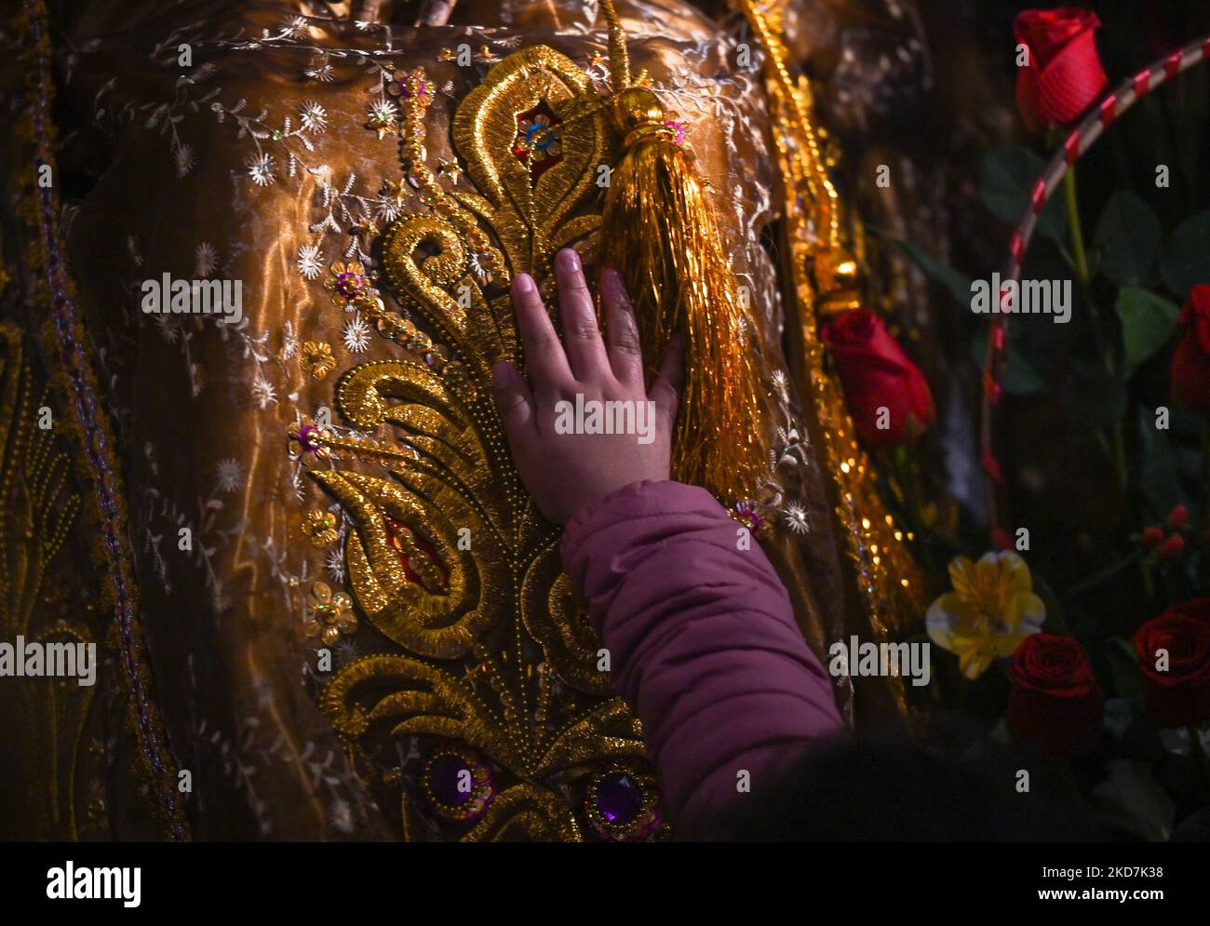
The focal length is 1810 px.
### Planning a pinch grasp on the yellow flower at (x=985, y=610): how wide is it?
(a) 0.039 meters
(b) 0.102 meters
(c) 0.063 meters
c

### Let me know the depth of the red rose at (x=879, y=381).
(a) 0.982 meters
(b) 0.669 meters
a

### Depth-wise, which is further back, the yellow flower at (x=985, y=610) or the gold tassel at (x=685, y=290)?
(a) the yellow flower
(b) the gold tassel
a

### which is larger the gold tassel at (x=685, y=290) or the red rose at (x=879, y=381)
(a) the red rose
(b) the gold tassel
b

